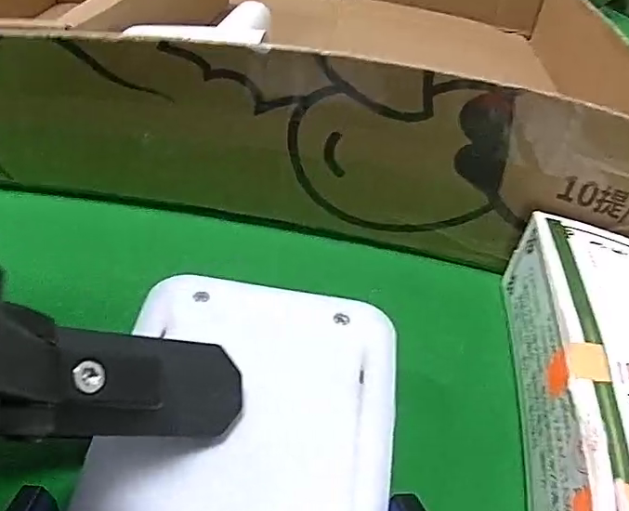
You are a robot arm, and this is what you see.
- Identify the one closer to the camera: the surface at (19, 412) or the surface at (234, 245).
- the surface at (19, 412)
- Give the depth of the surface at (97, 321) relative to the camera.
- About 0.170 meters.
- camera to the surface at (329, 442) distance pls
- Depth: 0.121 meters.
- Need depth of the surface at (154, 5) from the camera.
- The surface at (154, 5) sits about 0.255 meters away.
